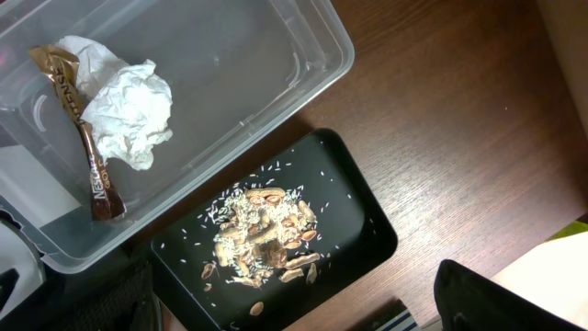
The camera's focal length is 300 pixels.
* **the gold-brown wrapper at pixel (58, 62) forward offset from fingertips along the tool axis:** 209 millimeters
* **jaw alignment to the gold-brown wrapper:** 214 millimeters to the left and 44 millimeters up
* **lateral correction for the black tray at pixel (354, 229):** right
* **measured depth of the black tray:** 397 millimeters
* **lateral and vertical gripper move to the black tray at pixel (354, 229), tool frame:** 82 millimeters to the right and 172 millimeters down
